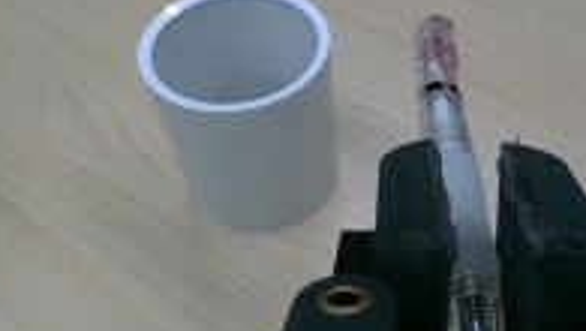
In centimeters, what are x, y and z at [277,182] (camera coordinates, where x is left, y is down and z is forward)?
(0.6, 0.8, 32.1)

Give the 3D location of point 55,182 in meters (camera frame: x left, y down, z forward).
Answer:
(0.127, 0.009, 0.387)

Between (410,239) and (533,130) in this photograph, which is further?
(533,130)

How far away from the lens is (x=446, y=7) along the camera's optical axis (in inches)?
17.84

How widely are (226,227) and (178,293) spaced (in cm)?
4.2

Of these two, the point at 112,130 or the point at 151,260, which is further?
the point at 112,130

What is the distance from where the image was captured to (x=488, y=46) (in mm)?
425

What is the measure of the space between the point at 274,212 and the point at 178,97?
0.273 feet

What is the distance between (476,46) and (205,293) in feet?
0.78

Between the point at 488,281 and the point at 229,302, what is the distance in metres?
0.25

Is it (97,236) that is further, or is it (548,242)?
(97,236)

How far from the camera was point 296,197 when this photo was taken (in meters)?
0.34

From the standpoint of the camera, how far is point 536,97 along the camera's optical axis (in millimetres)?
391

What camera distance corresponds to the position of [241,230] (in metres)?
0.35

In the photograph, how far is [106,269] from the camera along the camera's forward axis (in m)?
0.35

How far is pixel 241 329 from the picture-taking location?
319mm

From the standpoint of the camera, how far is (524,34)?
429 millimetres

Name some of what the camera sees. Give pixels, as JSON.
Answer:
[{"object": "pen", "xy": [455, 188]}]
